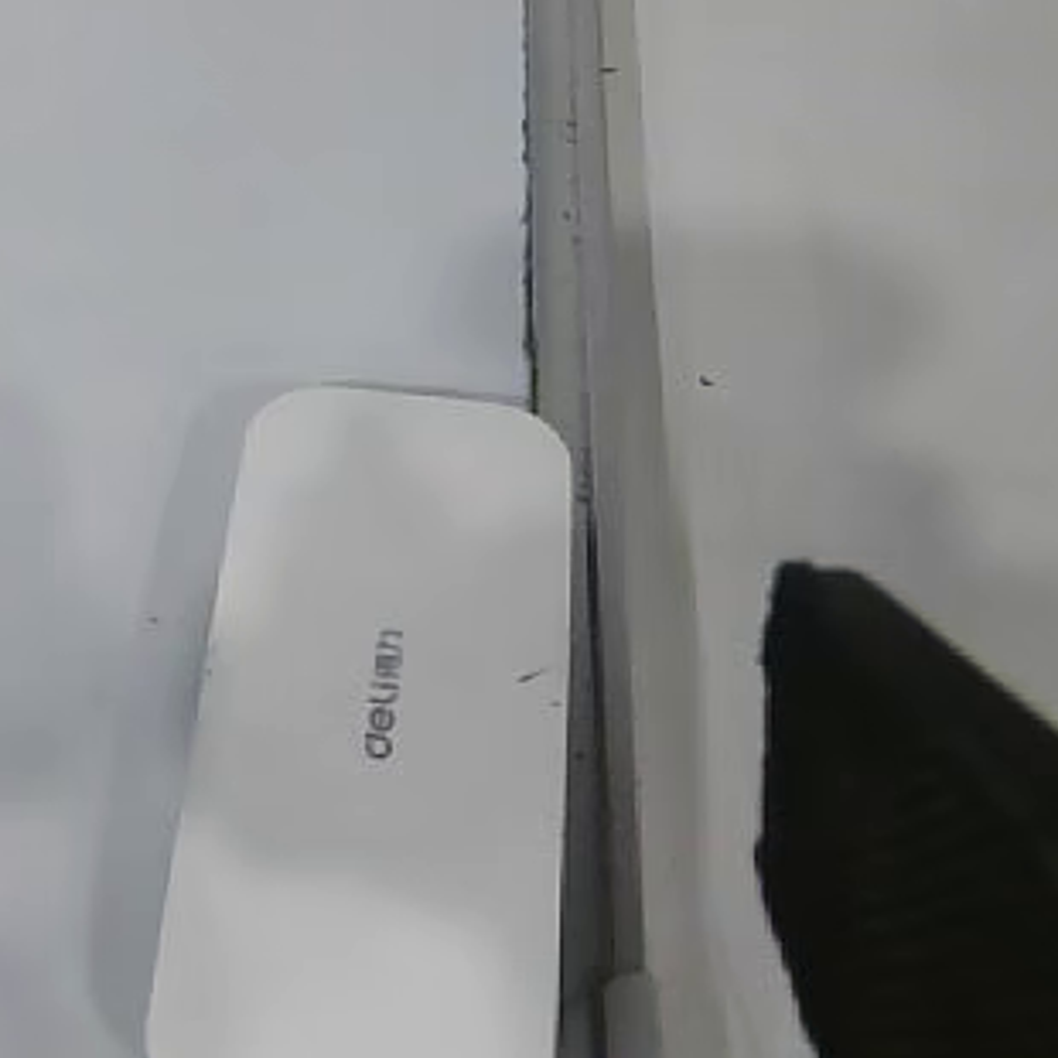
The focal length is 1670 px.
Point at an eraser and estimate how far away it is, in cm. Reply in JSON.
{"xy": [366, 769], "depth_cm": 28.2}
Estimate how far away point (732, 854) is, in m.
0.313
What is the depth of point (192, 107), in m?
0.408
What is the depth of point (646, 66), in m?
0.425
